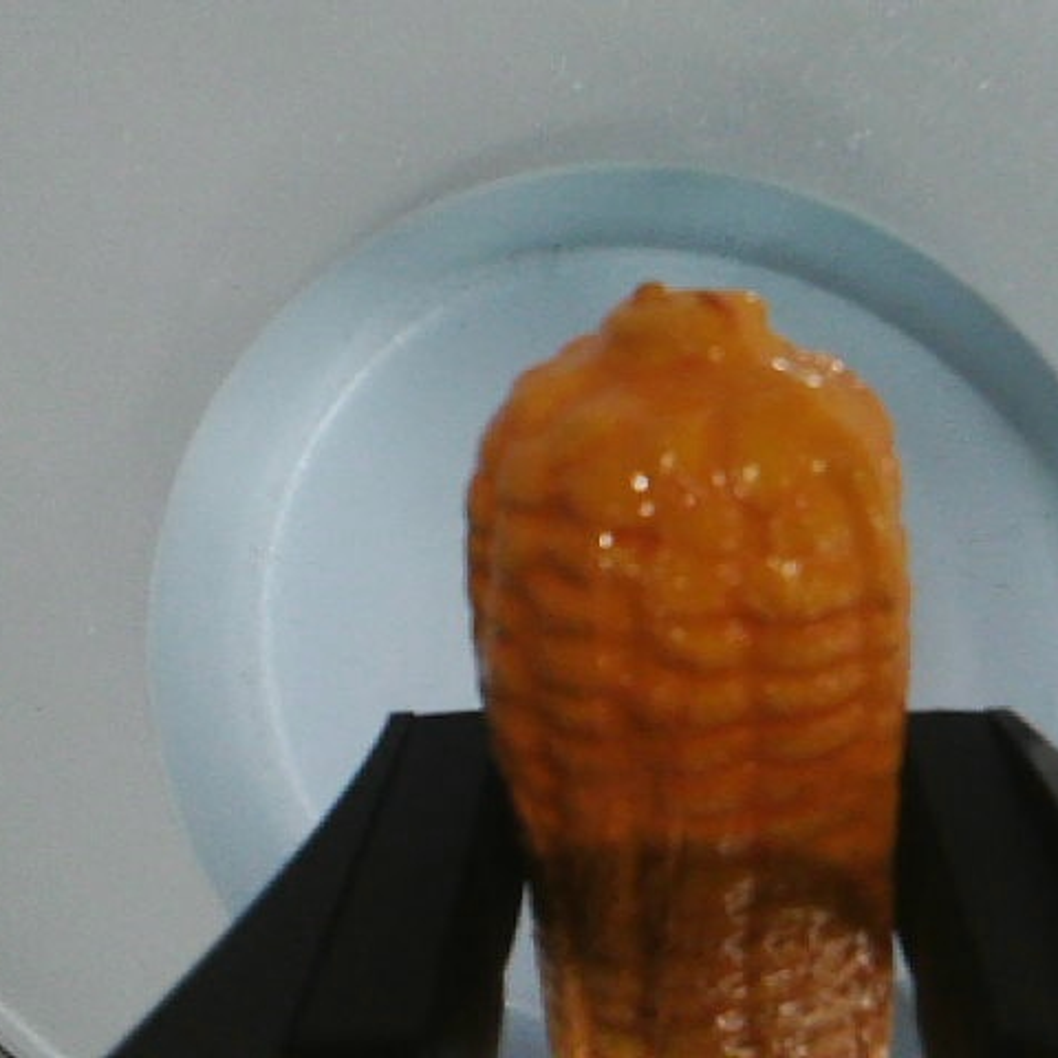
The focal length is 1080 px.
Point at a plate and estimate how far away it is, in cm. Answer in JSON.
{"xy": [309, 618], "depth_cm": 22.0}
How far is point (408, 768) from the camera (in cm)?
10.0
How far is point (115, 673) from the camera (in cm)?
22.9
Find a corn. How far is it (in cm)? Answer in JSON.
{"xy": [693, 596], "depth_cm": 8.7}
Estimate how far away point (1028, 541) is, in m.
0.198
